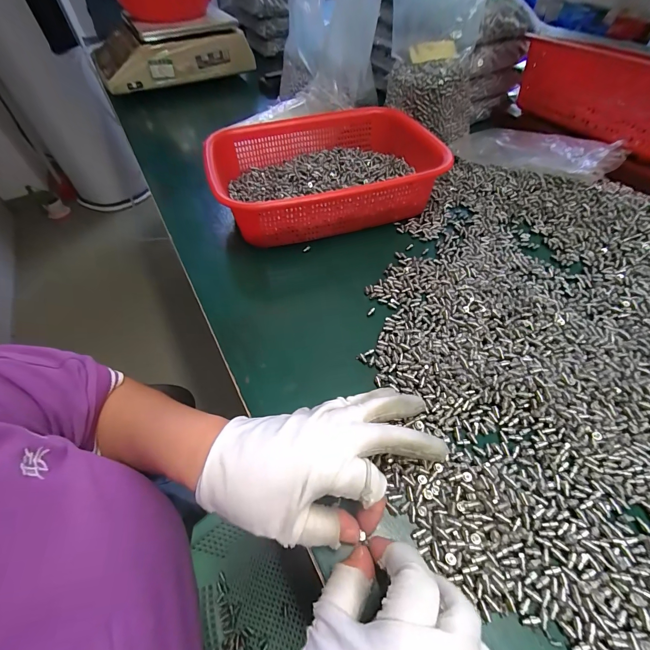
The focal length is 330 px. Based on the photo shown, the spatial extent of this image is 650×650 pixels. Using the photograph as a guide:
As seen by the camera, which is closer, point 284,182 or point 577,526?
point 577,526

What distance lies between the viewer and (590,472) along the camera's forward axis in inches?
9.23

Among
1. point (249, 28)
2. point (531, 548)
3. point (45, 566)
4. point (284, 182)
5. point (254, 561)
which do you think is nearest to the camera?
point (45, 566)

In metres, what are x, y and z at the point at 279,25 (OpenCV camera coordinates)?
(-0.136, -0.889, 0.971)

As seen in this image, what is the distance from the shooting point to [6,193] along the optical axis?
6.594 feet

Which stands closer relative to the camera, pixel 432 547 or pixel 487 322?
pixel 432 547

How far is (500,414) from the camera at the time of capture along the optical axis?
0.862ft

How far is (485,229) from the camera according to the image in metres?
0.411

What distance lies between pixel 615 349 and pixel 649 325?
46mm

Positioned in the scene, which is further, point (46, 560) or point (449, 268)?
point (449, 268)

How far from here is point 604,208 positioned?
0.394m

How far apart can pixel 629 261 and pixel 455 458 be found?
1.020 feet

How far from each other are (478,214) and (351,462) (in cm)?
37.5

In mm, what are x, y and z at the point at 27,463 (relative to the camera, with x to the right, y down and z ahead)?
(-168, 78, 184)

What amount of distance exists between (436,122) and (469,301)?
32.2 cm

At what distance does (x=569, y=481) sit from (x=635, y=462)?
0.177 ft

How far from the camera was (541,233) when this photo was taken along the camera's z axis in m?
0.406

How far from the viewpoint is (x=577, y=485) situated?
0.754 feet

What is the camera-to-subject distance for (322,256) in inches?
15.86

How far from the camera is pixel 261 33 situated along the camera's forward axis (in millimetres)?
971

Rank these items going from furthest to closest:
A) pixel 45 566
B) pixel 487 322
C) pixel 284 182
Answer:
1. pixel 284 182
2. pixel 487 322
3. pixel 45 566

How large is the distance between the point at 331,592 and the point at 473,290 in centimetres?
29.2

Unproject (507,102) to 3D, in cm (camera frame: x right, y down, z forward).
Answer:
(33.4, -40.7, 59.9)
